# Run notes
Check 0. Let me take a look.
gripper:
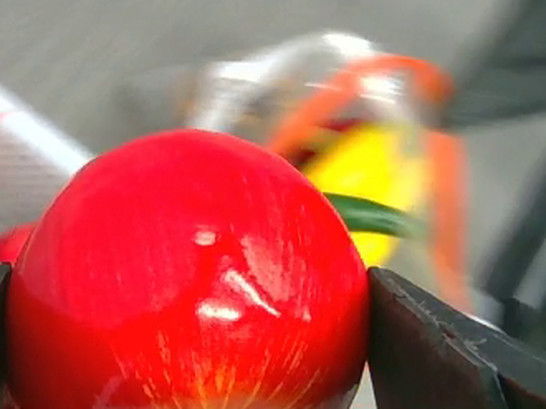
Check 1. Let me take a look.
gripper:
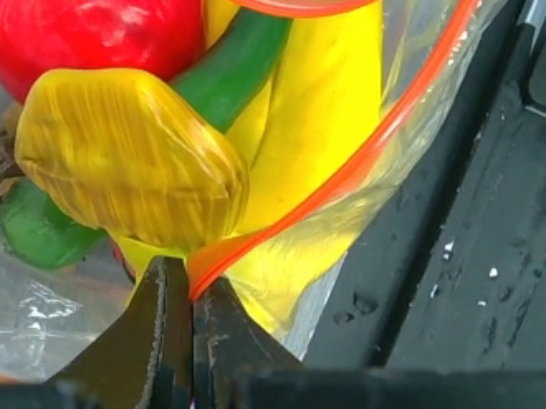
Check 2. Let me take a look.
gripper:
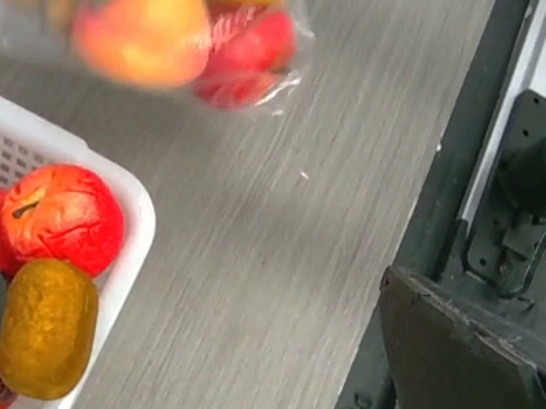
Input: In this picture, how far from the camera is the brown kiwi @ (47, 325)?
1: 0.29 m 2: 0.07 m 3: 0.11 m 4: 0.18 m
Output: 1
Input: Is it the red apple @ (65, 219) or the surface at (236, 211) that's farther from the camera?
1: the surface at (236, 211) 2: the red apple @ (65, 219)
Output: 1
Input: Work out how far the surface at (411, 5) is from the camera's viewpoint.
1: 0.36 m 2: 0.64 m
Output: 2
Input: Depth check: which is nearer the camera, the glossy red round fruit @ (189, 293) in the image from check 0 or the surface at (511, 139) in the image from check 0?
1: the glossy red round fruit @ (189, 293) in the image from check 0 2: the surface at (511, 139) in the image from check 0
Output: 1
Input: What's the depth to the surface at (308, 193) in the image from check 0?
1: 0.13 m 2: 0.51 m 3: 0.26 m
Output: 1
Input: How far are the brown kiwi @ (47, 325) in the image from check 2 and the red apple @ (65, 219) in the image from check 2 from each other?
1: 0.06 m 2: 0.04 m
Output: 1
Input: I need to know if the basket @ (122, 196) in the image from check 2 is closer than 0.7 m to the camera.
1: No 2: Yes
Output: 2
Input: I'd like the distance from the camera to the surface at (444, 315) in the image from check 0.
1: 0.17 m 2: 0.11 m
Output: 2
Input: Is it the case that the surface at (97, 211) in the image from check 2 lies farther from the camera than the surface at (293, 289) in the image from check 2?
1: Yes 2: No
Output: 2
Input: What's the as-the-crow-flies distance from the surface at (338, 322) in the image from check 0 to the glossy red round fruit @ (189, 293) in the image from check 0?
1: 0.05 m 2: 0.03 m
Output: 2
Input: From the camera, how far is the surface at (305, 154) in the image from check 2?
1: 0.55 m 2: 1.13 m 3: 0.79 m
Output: 1
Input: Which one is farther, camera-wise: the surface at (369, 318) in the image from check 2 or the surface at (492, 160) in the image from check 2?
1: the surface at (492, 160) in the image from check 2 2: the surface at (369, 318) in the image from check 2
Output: 1
